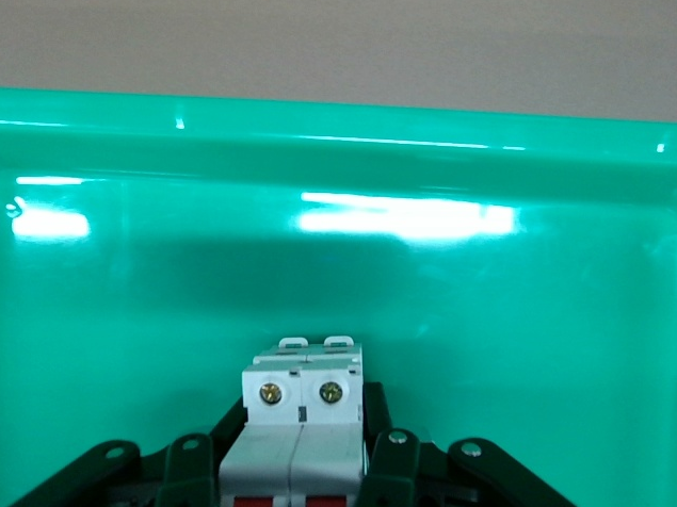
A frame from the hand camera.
Question: Which of the spot at 226,110 or the spot at 467,268 is the shorter distance from the camera?
Answer: spot at 226,110

Question: The shallow green plastic tray @ 338,125 and the spot at 527,65: how much farther off is the second one? I need it in cm. Number only.
Answer: 2.9

Question: In this picture, how far from the camera is the spot at 102,421? I need it in cm. Number only.
Answer: 16.8

